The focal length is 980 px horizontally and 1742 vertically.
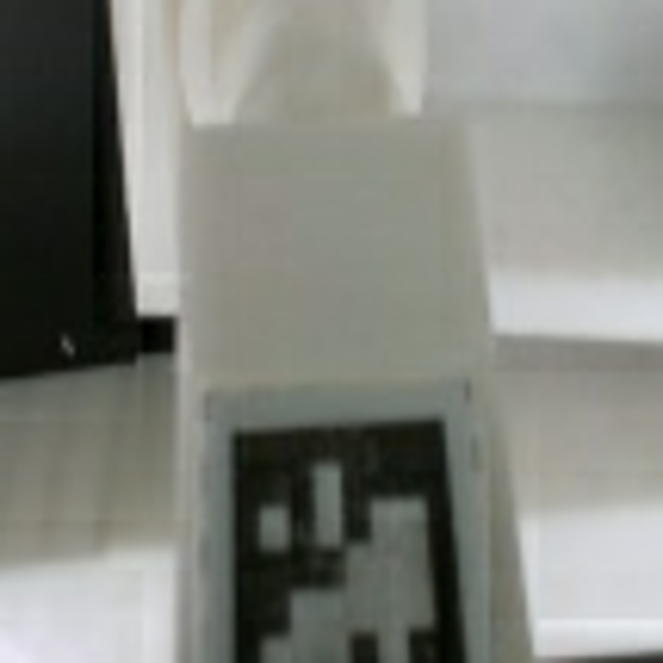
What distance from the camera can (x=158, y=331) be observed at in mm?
188

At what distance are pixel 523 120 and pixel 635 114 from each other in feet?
0.061

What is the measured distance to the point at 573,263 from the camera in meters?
0.148

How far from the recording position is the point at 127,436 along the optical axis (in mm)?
183

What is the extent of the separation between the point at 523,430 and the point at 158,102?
73 millimetres

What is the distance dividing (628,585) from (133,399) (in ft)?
0.303

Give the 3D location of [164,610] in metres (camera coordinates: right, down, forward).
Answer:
(-0.030, 0.028, 0.173)

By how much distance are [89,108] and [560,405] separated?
88 millimetres

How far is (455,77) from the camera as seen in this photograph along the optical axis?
0.163m

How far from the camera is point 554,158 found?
158mm

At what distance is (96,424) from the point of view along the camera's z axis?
7.29 inches

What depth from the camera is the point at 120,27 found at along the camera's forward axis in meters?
0.133

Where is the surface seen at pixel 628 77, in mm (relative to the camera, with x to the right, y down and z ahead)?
(48, -23, 163)

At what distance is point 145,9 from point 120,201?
50mm

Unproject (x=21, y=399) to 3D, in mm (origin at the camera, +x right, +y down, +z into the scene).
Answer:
(-61, 8, 190)

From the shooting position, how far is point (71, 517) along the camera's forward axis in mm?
176

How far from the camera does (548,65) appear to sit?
0.532 feet

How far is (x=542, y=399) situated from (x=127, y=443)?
7.6 cm
